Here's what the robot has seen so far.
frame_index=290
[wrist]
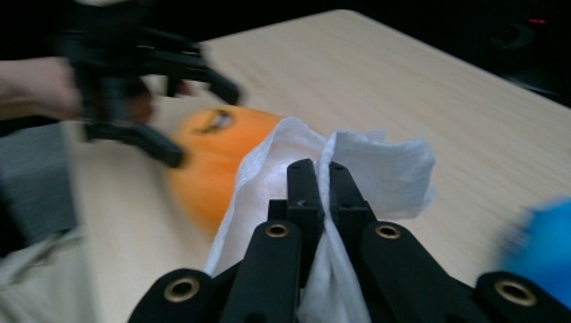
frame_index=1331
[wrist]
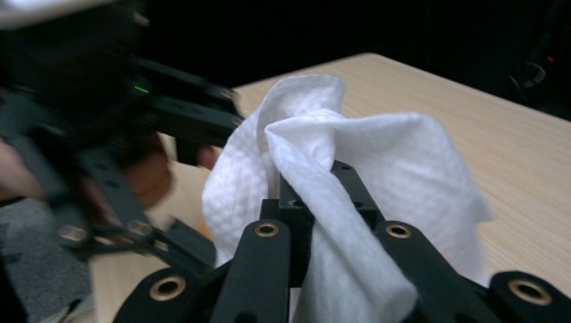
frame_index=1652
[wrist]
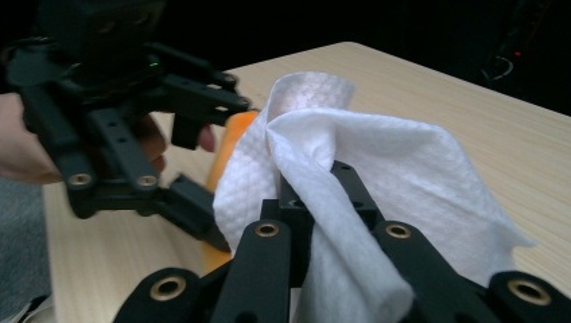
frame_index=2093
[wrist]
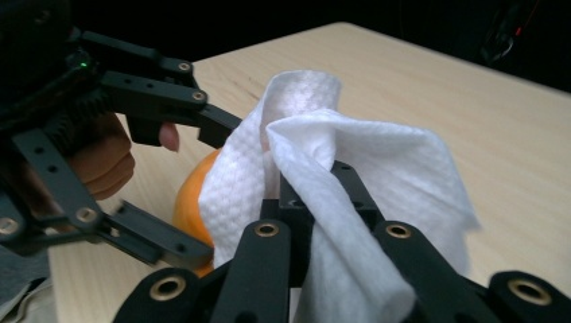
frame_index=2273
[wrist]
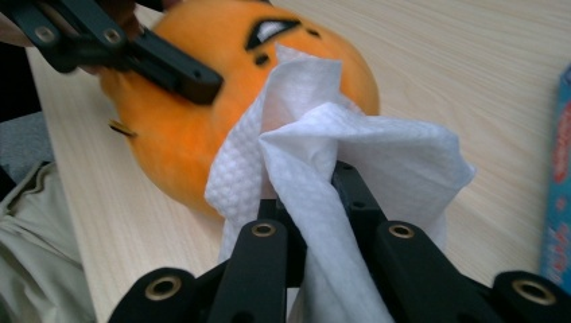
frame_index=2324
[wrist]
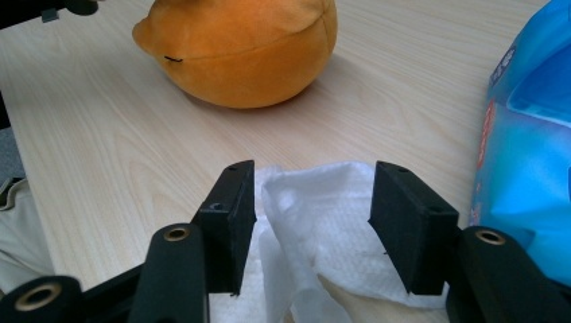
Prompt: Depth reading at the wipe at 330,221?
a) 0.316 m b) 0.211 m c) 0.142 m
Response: c

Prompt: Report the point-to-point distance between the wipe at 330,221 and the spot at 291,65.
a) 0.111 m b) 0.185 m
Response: a

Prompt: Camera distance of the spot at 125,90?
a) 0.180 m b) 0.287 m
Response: b

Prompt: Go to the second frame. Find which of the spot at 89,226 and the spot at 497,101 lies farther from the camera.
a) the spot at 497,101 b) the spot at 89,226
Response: a

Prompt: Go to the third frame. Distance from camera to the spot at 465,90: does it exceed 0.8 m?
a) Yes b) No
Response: b

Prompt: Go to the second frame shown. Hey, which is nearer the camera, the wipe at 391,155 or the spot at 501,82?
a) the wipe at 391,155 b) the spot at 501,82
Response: a

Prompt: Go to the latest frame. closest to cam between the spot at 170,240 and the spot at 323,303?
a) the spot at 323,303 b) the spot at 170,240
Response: b

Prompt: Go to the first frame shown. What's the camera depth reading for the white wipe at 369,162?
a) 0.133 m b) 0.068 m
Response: a

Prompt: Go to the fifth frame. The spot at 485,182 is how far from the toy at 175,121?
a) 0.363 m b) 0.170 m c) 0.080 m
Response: b

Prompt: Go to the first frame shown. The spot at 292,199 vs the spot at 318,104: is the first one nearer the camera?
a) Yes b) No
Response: a

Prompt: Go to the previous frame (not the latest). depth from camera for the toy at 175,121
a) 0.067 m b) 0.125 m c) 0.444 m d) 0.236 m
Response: b

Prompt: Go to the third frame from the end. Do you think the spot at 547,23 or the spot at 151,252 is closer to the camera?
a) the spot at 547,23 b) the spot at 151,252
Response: b

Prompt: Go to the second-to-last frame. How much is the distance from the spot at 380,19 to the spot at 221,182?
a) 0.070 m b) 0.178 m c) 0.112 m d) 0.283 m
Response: d

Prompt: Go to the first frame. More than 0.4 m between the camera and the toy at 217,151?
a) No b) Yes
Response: a

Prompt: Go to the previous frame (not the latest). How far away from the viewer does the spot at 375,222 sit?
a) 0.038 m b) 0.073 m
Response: b

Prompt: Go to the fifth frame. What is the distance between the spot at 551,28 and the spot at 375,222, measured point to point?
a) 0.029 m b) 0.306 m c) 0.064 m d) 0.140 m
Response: b

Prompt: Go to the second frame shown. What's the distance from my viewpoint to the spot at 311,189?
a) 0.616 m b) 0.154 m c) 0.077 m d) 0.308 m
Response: c

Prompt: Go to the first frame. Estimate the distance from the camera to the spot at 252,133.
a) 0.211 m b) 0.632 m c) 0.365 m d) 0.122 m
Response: a

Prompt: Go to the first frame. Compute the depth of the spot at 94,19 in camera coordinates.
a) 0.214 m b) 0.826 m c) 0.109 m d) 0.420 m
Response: a

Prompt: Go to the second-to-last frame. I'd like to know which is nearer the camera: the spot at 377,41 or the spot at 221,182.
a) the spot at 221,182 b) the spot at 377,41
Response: a

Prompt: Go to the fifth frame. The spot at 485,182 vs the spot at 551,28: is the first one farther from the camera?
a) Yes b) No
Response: b

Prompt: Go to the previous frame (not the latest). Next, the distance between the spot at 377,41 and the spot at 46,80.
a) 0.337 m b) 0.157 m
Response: a

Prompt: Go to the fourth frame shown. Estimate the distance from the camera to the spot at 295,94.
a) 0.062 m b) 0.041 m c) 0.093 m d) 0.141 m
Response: d

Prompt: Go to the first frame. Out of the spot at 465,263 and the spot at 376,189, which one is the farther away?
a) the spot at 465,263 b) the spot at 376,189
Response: a

